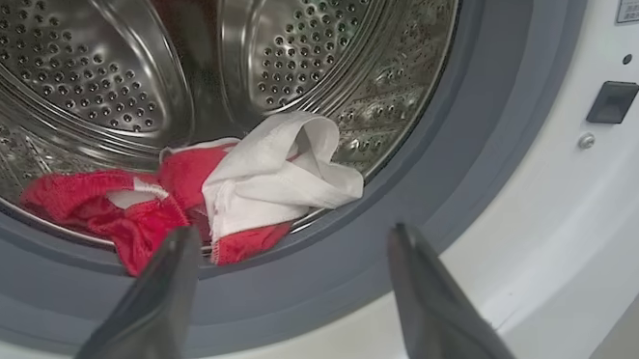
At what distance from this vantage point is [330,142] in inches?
12.41

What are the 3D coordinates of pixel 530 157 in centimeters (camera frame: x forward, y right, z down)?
(25.6, 11.2, -1.1)

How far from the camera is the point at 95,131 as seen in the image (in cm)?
54.2

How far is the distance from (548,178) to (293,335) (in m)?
0.17

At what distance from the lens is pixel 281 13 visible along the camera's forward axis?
1.732 feet

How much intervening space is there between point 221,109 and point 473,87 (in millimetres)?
376

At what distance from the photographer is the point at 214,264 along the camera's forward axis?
30.9 cm

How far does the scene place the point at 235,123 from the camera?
575mm

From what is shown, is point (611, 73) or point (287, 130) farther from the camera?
point (287, 130)

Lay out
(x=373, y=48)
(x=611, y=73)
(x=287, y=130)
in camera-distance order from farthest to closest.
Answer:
(x=373, y=48) > (x=287, y=130) > (x=611, y=73)

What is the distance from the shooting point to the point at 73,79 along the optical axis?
1.684 feet

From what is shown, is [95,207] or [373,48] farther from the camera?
[373,48]

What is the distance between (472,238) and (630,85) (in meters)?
0.11

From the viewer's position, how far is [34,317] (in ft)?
0.73

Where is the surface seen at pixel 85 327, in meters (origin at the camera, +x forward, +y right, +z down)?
(0.236, -0.123, 0.079)

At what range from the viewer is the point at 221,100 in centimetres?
55.9

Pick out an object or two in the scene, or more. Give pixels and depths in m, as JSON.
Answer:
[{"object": "clothes", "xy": [214, 196], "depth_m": 0.310}, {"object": "drum", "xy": [60, 37], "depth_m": 0.490}]

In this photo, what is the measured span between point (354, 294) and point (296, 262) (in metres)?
0.05
